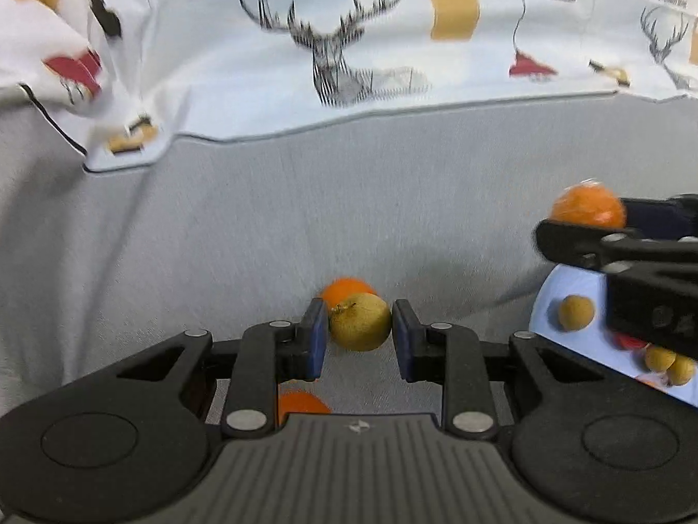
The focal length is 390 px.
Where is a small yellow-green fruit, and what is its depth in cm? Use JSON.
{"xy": [359, 320], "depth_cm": 14.2}
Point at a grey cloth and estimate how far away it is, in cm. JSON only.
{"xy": [77, 269], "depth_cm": 24.4}
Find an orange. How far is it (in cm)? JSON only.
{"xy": [586, 203], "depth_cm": 15.8}
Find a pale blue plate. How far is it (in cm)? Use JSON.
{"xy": [593, 342], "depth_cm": 23.5}
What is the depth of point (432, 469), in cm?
4.9
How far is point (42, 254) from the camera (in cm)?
20.7
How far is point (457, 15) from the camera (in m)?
0.425
